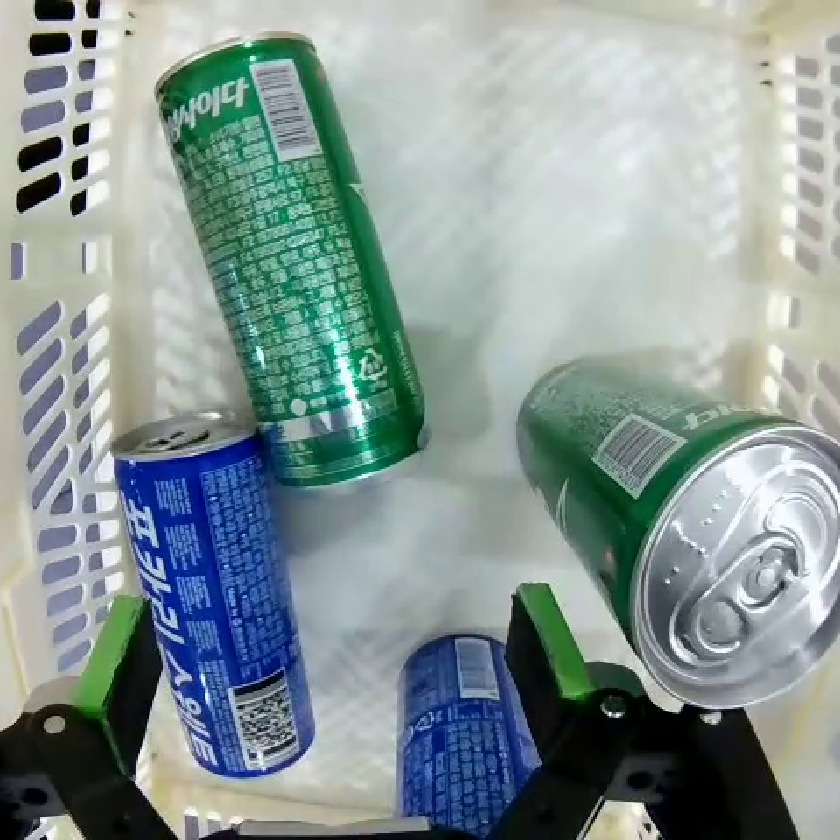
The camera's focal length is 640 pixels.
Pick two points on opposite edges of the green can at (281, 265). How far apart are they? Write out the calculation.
True span ≈ 4.7 cm
Edges: (216, 285), (377, 236)
Apparent span = sqrt((377 - 216)^2 + (285 - 236)^2) = 168 px
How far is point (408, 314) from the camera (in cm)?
21.3
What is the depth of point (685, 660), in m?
0.095
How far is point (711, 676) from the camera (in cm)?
9.5
